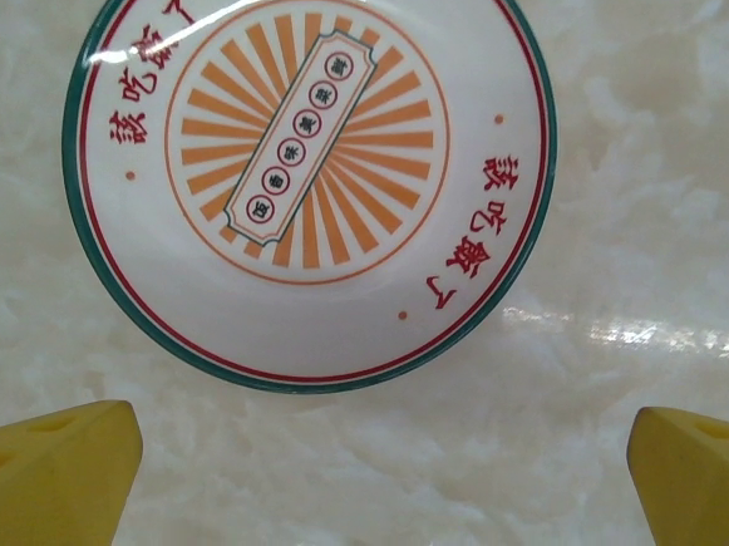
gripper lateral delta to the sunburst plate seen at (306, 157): Left by 3.4 cm
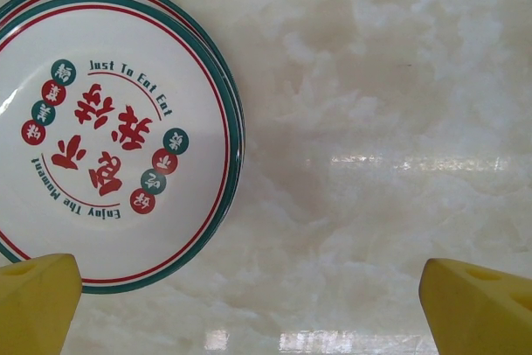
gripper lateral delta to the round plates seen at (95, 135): Left by 9.9 cm
